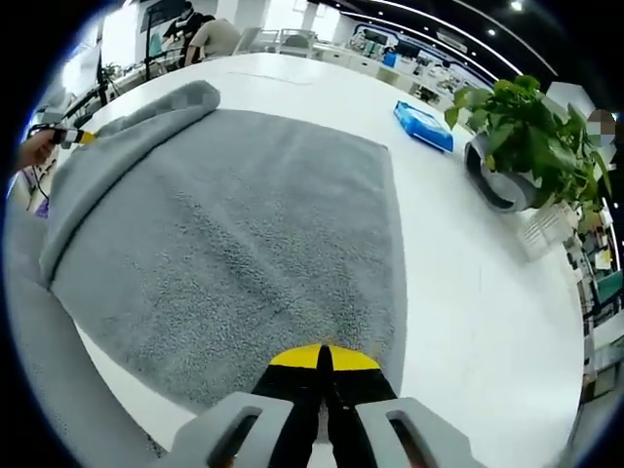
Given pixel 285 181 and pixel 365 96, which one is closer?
pixel 285 181

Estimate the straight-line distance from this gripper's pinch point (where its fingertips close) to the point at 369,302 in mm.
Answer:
30

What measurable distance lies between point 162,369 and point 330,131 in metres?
0.31

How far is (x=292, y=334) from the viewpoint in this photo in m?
0.12

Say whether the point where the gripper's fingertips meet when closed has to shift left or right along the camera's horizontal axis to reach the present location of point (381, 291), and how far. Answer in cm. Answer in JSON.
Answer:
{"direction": "right", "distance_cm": 3.4}

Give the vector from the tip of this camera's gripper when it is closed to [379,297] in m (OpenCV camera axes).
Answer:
(0.032, -0.019, 0.014)

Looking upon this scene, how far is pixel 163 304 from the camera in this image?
0.10m

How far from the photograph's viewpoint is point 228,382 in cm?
9.1

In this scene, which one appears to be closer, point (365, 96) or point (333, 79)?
point (365, 96)

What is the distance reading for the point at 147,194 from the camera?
0.14 metres

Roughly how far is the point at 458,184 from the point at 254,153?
324 millimetres

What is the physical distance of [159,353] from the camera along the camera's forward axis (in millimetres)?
86

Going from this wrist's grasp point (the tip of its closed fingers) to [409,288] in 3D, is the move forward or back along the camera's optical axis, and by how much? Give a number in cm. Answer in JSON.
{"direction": "forward", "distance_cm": 2.8}

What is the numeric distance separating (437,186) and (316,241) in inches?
8.59

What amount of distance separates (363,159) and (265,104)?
20.6cm

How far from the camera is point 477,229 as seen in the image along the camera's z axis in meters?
0.23

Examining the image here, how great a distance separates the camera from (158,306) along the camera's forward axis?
10.0cm

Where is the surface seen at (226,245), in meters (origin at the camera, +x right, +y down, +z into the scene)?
(-0.065, -0.002, 0.133)

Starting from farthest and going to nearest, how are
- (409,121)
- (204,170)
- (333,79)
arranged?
(333,79) → (409,121) → (204,170)

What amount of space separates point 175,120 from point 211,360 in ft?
0.92

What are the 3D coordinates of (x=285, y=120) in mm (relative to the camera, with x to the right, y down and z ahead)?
(-49, -181, 247)

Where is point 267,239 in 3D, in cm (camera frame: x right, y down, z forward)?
(-3.8, -0.6, 14.5)

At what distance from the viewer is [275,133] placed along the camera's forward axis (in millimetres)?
223

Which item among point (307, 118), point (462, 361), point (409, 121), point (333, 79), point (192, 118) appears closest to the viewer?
point (462, 361)

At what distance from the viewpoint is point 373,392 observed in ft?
0.20

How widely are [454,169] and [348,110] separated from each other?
238mm

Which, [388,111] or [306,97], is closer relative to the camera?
[306,97]
